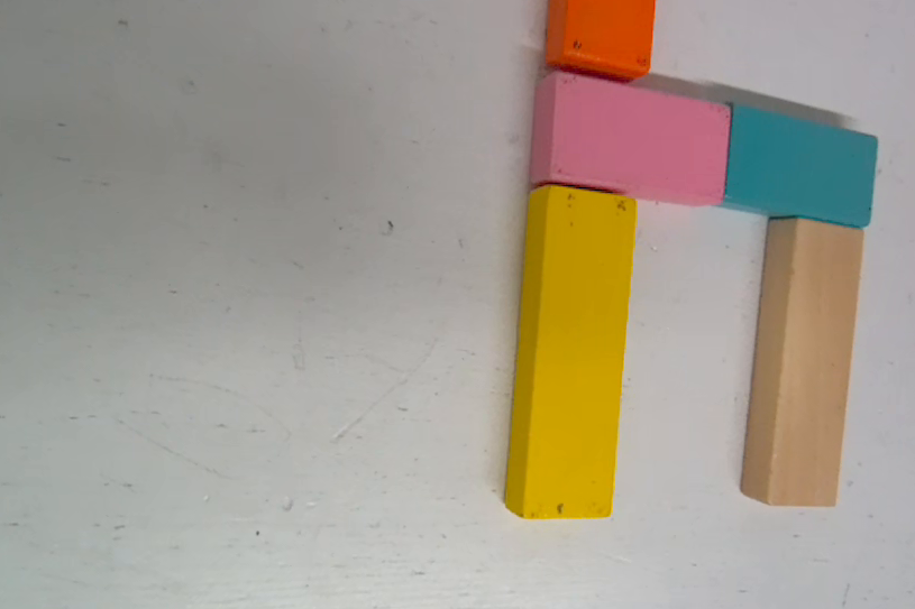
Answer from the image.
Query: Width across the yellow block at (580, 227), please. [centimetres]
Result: It measures about 3.1 cm.
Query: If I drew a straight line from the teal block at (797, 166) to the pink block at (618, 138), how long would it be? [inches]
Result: Roughly 2.6 in.
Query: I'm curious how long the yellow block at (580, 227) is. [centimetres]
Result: close to 8.8 cm
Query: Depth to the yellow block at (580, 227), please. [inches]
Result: Roughly 8.4 in from the viewpoint.
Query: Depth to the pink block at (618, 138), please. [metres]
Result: I'd say 0.215 m.
